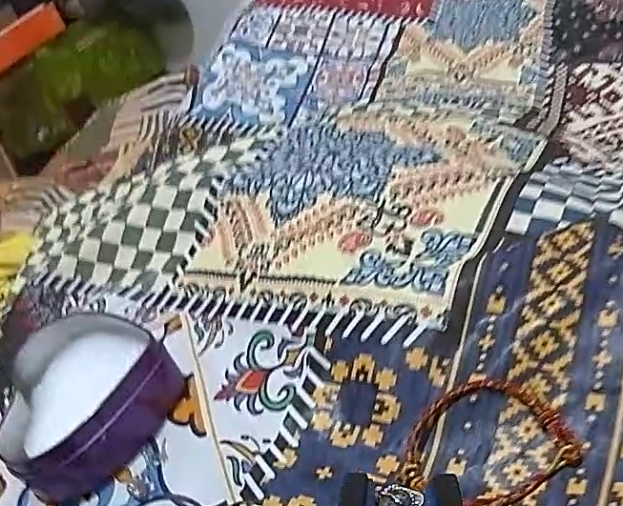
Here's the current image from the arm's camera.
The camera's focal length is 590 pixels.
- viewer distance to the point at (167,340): 32.3cm.
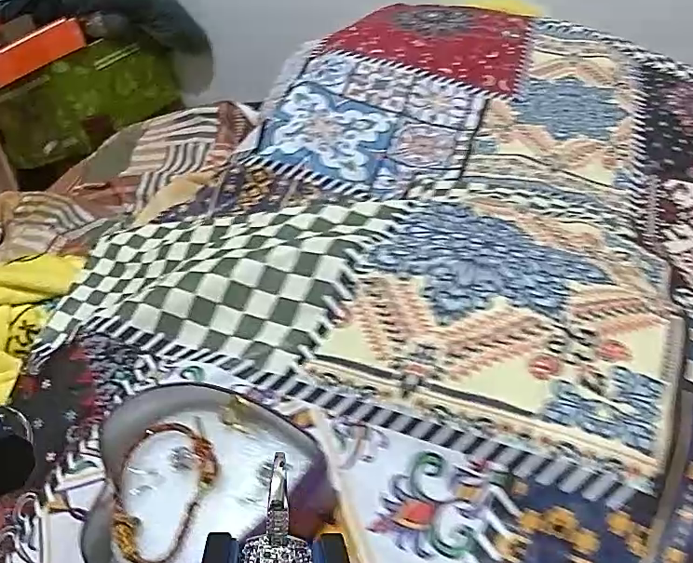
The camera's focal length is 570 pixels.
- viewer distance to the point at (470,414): 23.6cm.
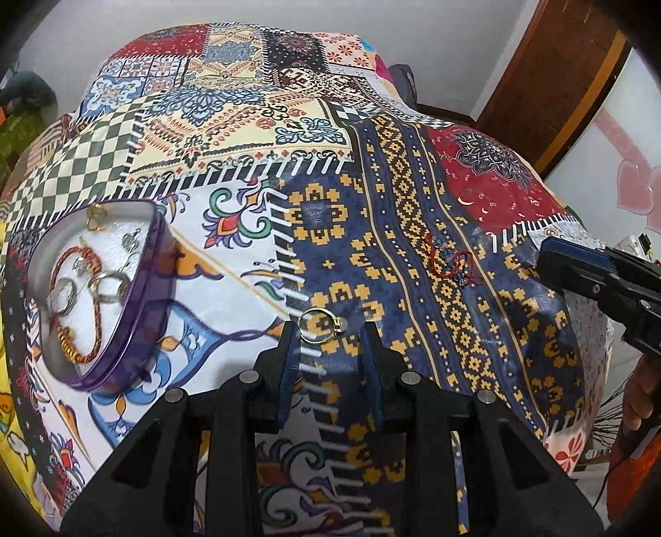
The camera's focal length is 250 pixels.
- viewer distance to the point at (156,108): 14.7cm.
